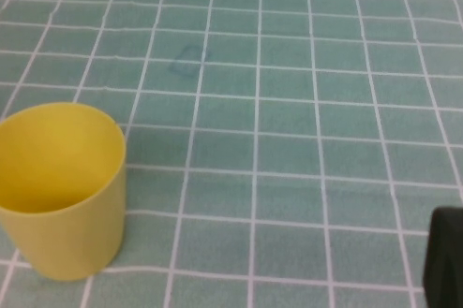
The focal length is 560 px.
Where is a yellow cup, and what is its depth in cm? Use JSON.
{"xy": [48, 167], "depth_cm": 34.5}
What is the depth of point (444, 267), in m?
0.10
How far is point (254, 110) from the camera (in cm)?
45.6
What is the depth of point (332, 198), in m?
0.40
